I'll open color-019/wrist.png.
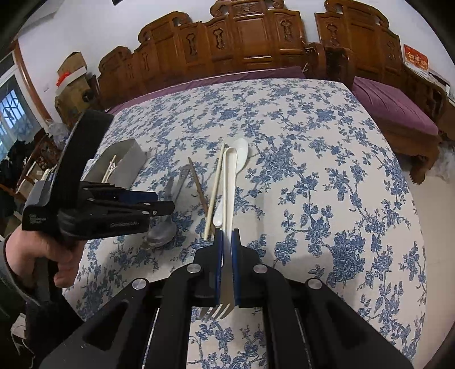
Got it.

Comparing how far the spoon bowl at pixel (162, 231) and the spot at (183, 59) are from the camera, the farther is the spot at (183, 59).
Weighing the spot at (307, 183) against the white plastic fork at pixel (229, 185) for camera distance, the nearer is the white plastic fork at pixel (229, 185).
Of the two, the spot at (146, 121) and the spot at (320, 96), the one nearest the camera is the spot at (320, 96).
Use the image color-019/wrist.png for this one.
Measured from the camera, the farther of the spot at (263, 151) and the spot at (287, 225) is the spot at (263, 151).
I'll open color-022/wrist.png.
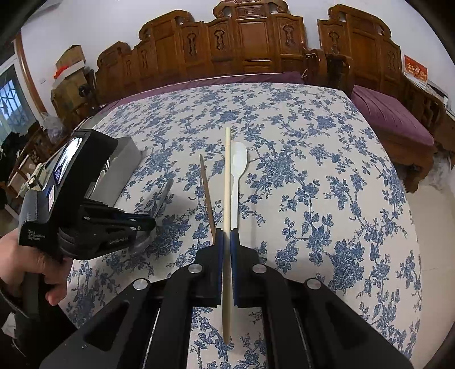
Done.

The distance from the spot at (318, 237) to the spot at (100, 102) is 232.2 cm.
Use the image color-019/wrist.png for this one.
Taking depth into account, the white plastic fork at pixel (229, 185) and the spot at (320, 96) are 44.3 cm apart.
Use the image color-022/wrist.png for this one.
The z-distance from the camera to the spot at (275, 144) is 30.3 cm.
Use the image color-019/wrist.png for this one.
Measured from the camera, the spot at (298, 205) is 21.4 cm away.
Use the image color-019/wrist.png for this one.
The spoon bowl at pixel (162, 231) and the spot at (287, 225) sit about 16.4 cm from each other.
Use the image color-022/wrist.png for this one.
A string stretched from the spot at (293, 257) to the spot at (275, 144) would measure 20.4 cm.
